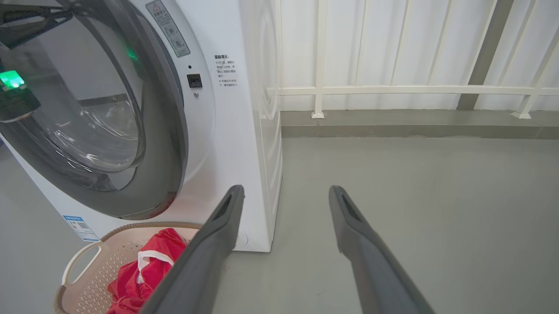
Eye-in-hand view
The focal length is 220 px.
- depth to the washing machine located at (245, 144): 39.9 centimetres
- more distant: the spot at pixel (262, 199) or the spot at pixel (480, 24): the spot at pixel (480, 24)
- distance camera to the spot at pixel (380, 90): 117.9 centimetres
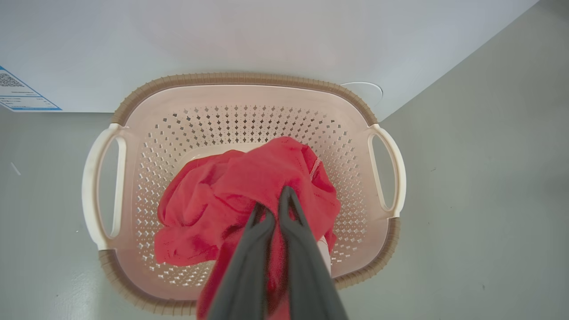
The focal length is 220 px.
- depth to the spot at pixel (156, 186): 25.5 centimetres
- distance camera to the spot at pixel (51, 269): 25.1 centimetres
